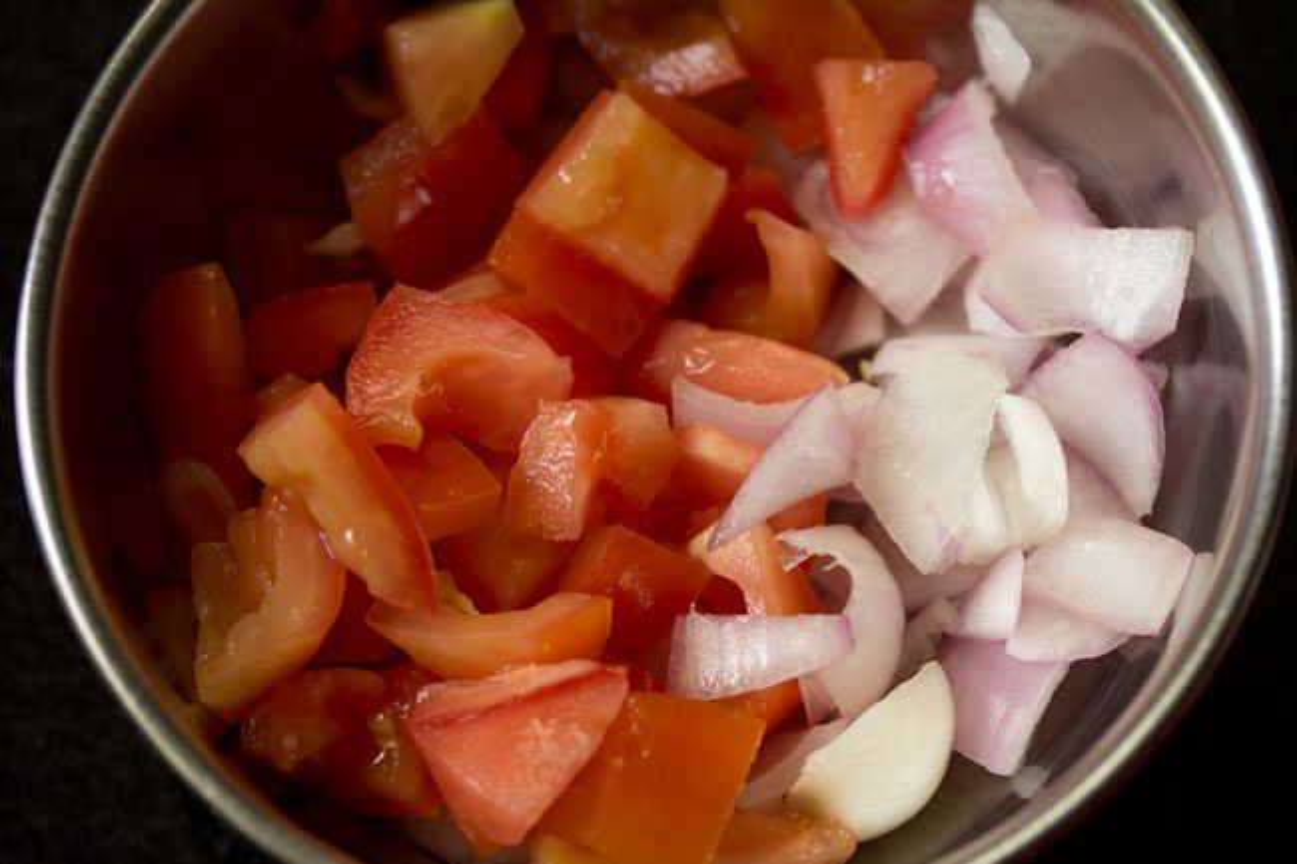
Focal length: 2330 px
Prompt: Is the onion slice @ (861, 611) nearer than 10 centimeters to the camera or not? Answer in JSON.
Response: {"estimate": false}

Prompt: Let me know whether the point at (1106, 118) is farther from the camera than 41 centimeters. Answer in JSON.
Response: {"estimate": false}

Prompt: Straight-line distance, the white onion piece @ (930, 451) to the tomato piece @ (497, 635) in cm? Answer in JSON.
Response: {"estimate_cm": 5.4}

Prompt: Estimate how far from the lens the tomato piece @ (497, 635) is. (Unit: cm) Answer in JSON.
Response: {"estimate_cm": 24.2}

